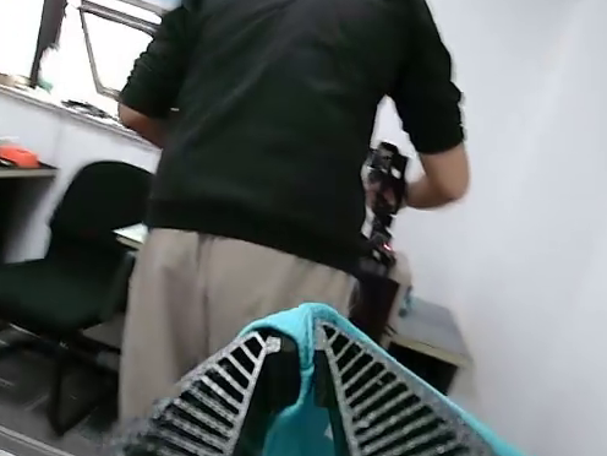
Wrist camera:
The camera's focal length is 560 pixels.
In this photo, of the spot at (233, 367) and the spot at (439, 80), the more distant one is the spot at (439, 80).
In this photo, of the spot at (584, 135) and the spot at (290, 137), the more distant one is the spot at (584, 135).
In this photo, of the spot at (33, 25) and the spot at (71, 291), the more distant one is the spot at (33, 25).
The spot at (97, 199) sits 2.20 metres from the camera.
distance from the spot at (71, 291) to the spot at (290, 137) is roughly 1.50 metres
